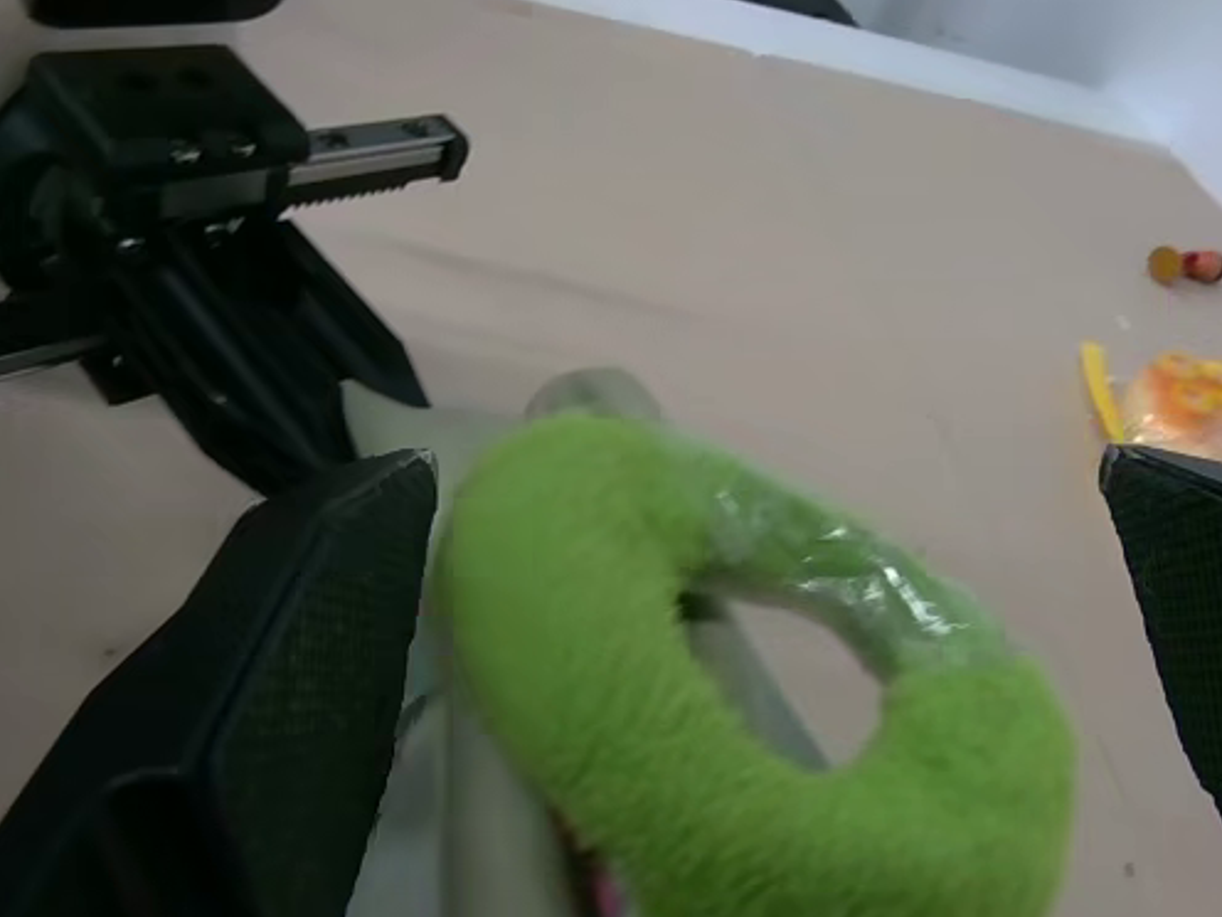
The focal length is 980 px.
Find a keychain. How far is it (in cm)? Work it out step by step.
Pixel: (740, 753)
Opposite edges: (444, 562), (1055, 888)
Size in the image = √((1055 − 444)² + (888 − 562)²) = 693 px
Real size ≈ 6.7 cm
Depth = focal length × real size / size in the image = 980 × 6.7 / 693 = 9.5 cm
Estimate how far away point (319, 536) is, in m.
0.075
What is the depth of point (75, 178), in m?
0.143
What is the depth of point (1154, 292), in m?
0.593
